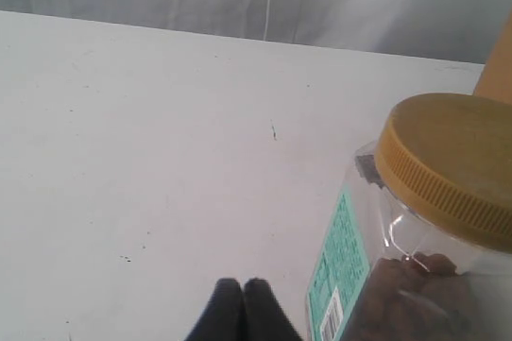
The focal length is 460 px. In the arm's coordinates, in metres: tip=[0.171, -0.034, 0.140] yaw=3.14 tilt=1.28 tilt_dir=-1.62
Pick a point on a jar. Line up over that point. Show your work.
Jar: pixel (423, 294)
Spot straight below the gripper: below the picture
Error right in the picture ≈ 0.079 m
Error up in the picture ≈ 0.048 m
Picture right, in the arm's axes = (cos(yaw), sin(yaw)) = (cos(3.14), sin(3.14)) = (-1.000, 0.002)
Picture up, in the arm's axes = (-sin(yaw), cos(yaw)) = (-0.002, -1.000)
Move = error right * picture right + error up * picture up = 0.079 * (-1.000, 0.002) + 0.048 * (-0.002, -1.000) = (-0.079, -0.048) m
Target = tip + move = (0.171, -0.034) + (-0.079, -0.048) = (0.092, -0.082) m
Length of the move = sqrt((-0.079)^2 + (-0.048)^2) = 0.092 m
Already lined up (within 0.02 m)? 0.092 >= 0.02, so no
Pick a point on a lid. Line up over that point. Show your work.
Lid: pixel (457, 157)
Spot straight below the gripper: below the picture
Error right in the picture ≈ 0.083 m
Error up in the picture ≈ 0.076 m
Picture right, in the arm's axes = (cos(yaw), sin(yaw)) = (cos(3.14), sin(3.14)) = (-1.000, 0.002)
Picture up, in the arm's axes = (-sin(yaw), cos(yaw)) = (-0.002, -1.000)
Move = error right * picture right + error up * picture up = 0.083 * (-1.000, 0.002) + 0.076 * (-0.002, -1.000) = (-0.083, -0.076) m
Target = tip + move = (0.171, -0.034) + (-0.083, -0.076) = (0.088, -0.110) m
Length of the move = sqrt((-0.083)^2 + (-0.076)^2) = 0.113 m
Already lined up (within 0.02 m)? 0.113 >= 0.02, so no
